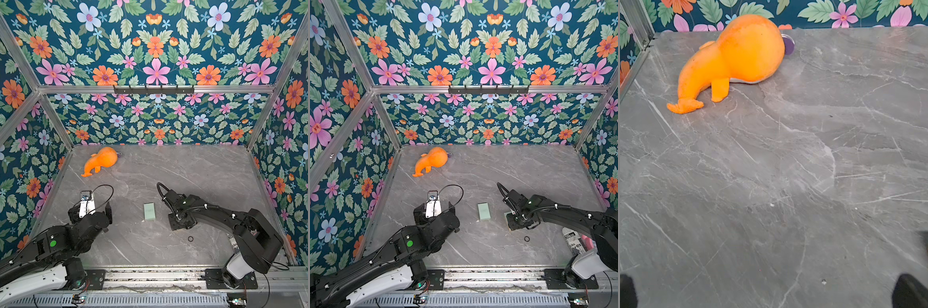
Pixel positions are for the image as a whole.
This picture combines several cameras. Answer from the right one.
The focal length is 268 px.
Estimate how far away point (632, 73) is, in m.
0.578
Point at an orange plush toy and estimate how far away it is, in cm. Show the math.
Location: (733, 62)
Edge pixels: (678, 84), (781, 34)
Size in pixels = √((781 − 678)² + (84 − 34)²) = 114 px
Real size ≈ 19.2 cm
Distance = focal length × real size ÷ size in pixels = 268 × 19.2 ÷ 114 = 45.1 cm
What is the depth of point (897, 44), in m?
0.524
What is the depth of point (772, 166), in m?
0.385
